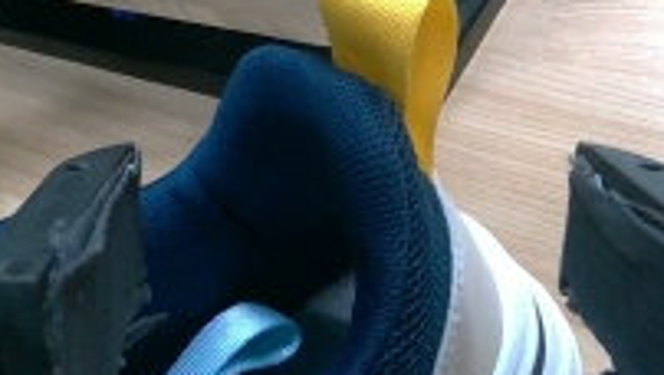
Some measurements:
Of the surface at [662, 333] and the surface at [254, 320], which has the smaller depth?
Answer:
The surface at [662, 333]
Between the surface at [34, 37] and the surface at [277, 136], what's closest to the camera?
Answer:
The surface at [277, 136]
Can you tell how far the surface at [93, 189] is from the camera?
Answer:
Approx. 3.3 inches
